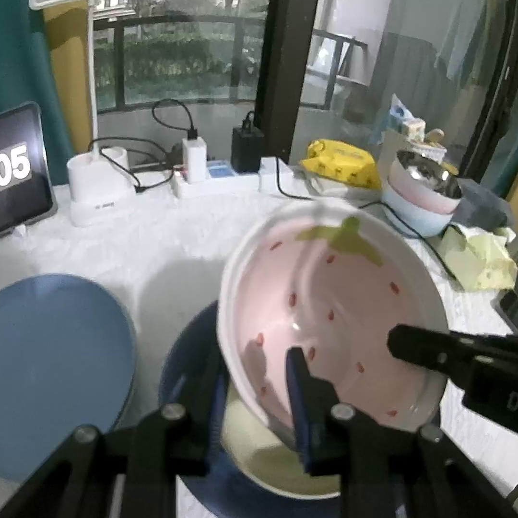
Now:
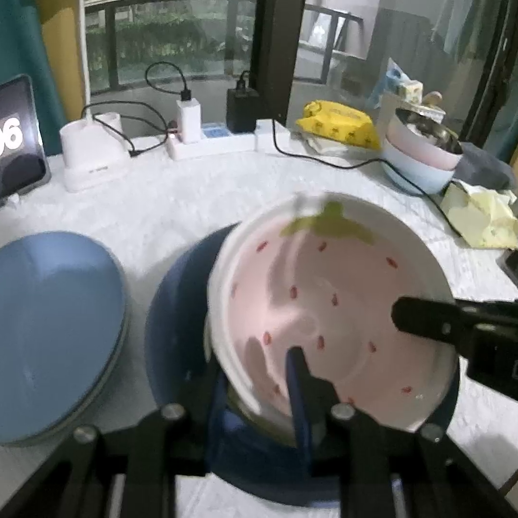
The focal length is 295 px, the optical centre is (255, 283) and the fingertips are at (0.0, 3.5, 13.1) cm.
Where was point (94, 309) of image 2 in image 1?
[102, 354]
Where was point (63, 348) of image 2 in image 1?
[74, 391]
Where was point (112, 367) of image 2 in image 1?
[124, 415]
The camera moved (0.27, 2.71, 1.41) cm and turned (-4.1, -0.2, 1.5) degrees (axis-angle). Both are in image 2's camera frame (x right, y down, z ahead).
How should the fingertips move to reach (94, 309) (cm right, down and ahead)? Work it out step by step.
Match in image 1: (102, 354)
Lens distortion: too large to triangulate
Depth by eye ≈ 21.4 cm
Right of the camera ≈ -13.1 cm
Down from the camera ≈ 2.1 cm
From the fingertips = (right, down, depth) - fingertips = (-13.1, 2.1, 21.4) - (0.0, 3.5, 13.1) = (-13.1, -1.4, 8.3) cm
Is that point where the fingertips would close? no
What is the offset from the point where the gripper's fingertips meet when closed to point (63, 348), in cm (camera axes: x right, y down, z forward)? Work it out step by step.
Match in image 1: (74, 391)
Lens distortion: too large to triangulate
Depth by eye ≈ 18.9 cm
Right of the camera ≈ -14.8 cm
Down from the camera ≈ 5.1 cm
From the fingertips = (right, down, depth) - fingertips = (-14.8, 5.1, 18.9) - (0.0, 3.5, 13.1) = (-14.8, 1.6, 5.8) cm
Is that point where the fingertips would close? no
